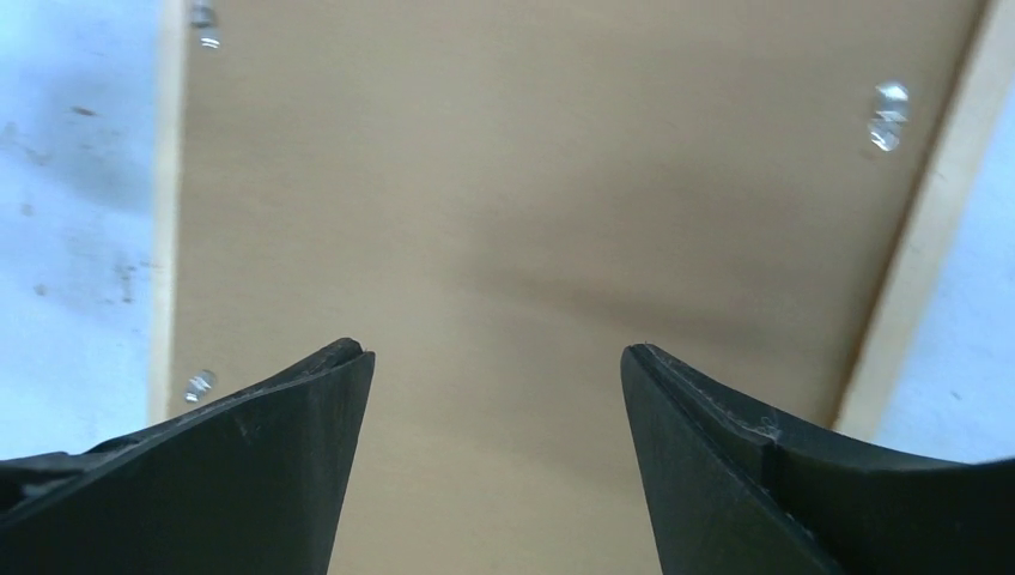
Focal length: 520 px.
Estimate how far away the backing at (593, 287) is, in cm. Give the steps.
Real size ≈ 35.0 cm
Edge pixels: (157, 287), (877, 287)
Size in pixels = 877 - 157 = 720 px
Depth = focal length × real size / size in pixels = 520 × 35.0 / 720 = 25.3 cm
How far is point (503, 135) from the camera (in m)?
0.228
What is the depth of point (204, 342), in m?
0.261
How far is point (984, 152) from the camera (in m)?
0.191
